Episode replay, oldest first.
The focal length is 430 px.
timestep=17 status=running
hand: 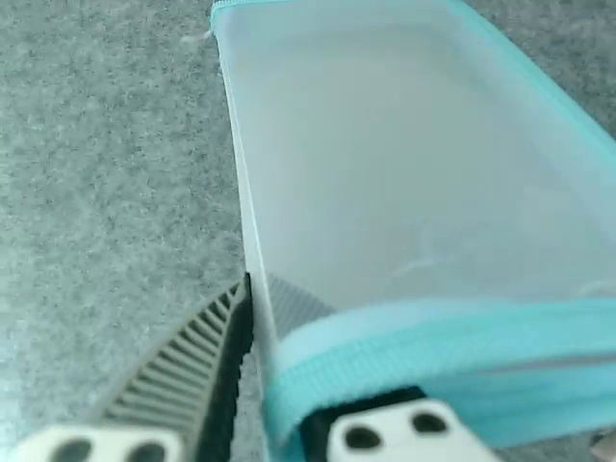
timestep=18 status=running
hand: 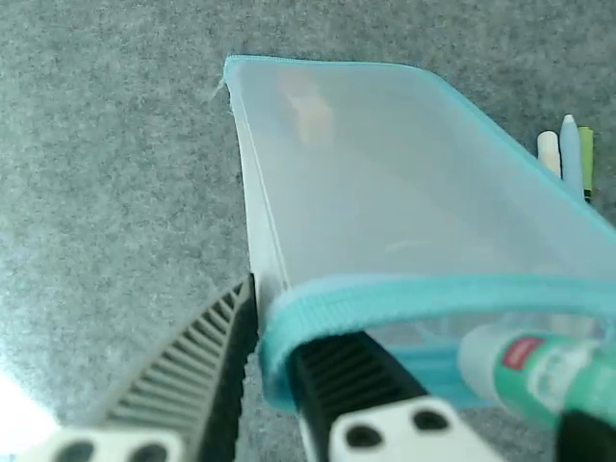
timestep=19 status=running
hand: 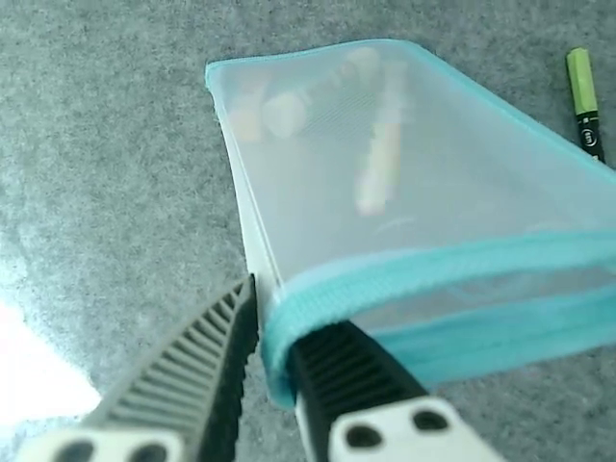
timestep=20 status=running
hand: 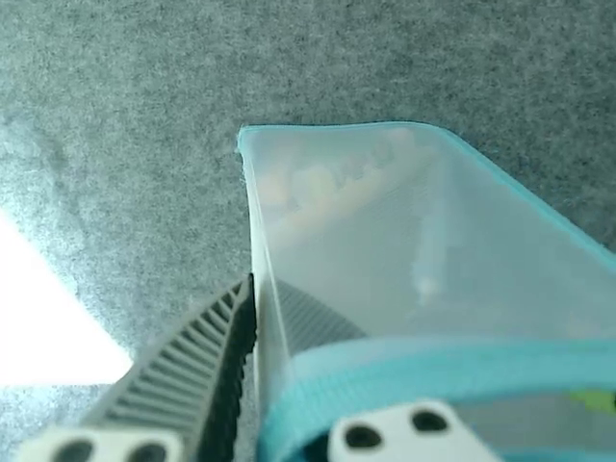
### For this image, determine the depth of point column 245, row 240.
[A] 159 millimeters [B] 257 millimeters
[B] 257 millimeters

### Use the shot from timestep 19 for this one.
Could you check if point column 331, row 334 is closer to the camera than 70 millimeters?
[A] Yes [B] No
[B] No

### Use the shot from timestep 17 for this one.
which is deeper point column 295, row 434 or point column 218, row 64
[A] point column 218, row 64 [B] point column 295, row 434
[A] point column 218, row 64

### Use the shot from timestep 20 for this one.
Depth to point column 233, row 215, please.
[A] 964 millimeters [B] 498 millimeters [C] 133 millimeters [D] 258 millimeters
[D] 258 millimeters

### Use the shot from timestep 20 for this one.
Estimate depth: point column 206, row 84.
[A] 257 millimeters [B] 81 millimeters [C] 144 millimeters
[A] 257 millimeters

